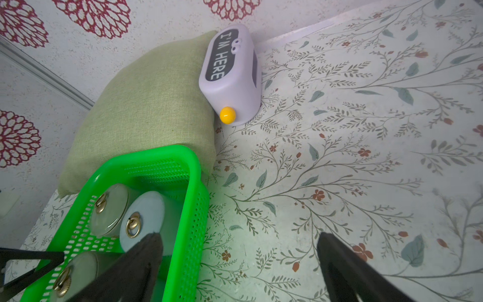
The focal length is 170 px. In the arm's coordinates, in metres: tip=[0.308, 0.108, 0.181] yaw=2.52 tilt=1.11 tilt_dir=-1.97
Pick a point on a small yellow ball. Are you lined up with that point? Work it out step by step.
Small yellow ball: pixel (227, 114)
Going straight down, the gripper lands at: (292, 261)
Offset right in the picture ~ -0.071 m
Offset up in the picture ~ 0.211 m
Picture right, in the arm's axes = (cos(yaw), sin(yaw)) = (cos(2.52), sin(2.52)) = (-0.813, 0.582)
Picture up, in the arm's axes = (-sin(yaw), cos(yaw)) = (-0.582, -0.813)
Move = offset right * picture right + offset up * picture up = -0.071 * (-0.813, 0.582) + 0.211 * (-0.582, -0.813) = (-0.065, -0.213) m
Target = tip + move = (0.308, 0.108) + (-0.065, -0.213) = (0.243, -0.105) m
Length of the move = sqrt((-0.065)**2 + (-0.213)**2) = 0.223 m
Lined up (within 0.02 m)? 0.223 >= 0.02, so no
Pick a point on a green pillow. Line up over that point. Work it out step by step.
Green pillow: pixel (151, 110)
Going straight down, the gripper lands at: (292, 261)
Offset right in the picture ~ -0.204 m
Offset up in the picture ~ 0.222 m
Picture right, in the arm's axes = (cos(yaw), sin(yaw)) = (cos(2.52), sin(2.52)) = (-0.813, 0.582)
Picture up, in the arm's axes = (-sin(yaw), cos(yaw)) = (-0.582, -0.813)
Move = offset right * picture right + offset up * picture up = -0.204 * (-0.813, 0.582) + 0.222 * (-0.582, -0.813) = (0.037, -0.299) m
Target = tip + move = (0.308, 0.108) + (0.037, -0.299) = (0.345, -0.191) m
Length of the move = sqrt(0.037**2 + (-0.299)**2) = 0.301 m
Already lined up (within 0.02 m)? 0.301 >= 0.02, so no
